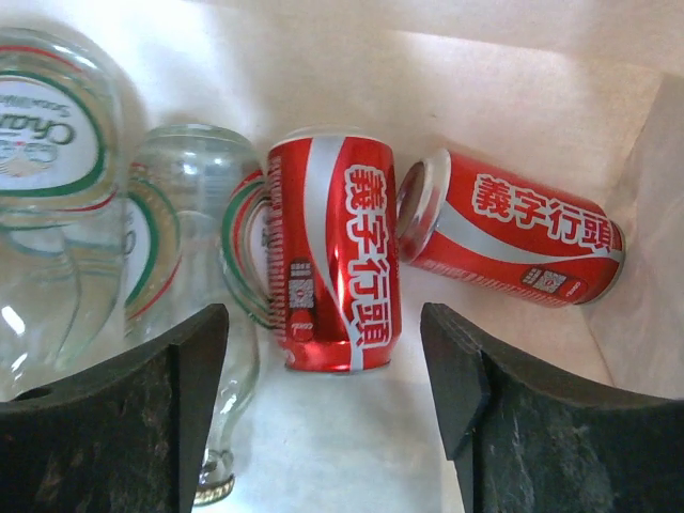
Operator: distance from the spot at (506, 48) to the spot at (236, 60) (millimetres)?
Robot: 164 mm
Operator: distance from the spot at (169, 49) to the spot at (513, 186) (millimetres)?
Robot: 196 mm
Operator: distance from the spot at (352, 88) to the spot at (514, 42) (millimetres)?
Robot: 109 mm
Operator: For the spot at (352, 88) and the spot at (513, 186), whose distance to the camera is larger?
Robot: The spot at (352, 88)
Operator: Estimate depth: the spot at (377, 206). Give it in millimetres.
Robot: 184 mm
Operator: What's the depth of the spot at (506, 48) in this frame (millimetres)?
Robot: 259 mm
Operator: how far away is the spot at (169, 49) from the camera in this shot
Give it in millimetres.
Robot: 227 mm
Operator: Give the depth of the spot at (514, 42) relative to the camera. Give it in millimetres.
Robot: 260 mm
